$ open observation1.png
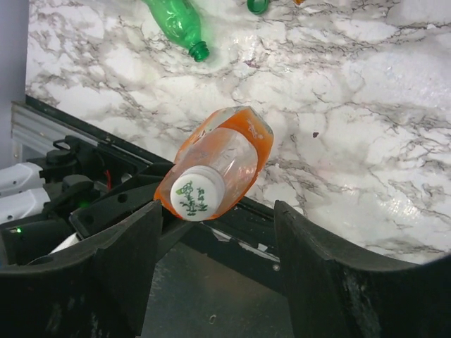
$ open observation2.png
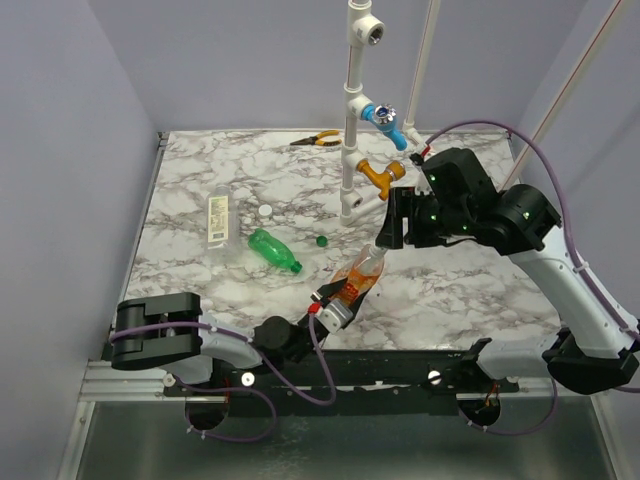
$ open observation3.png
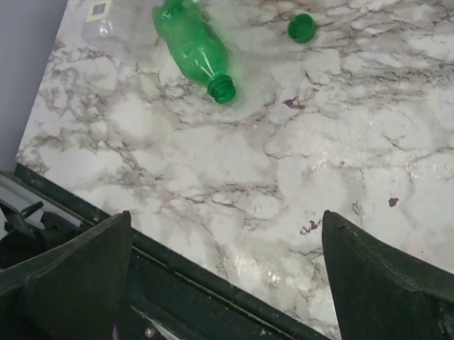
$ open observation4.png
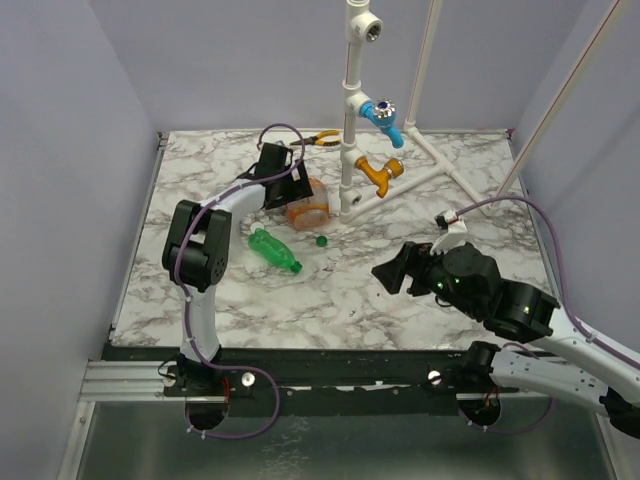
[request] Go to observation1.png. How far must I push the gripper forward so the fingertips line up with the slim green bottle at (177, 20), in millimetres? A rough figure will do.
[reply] ~351 mm
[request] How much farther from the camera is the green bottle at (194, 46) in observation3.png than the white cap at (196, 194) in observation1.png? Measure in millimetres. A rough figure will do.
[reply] 268 mm
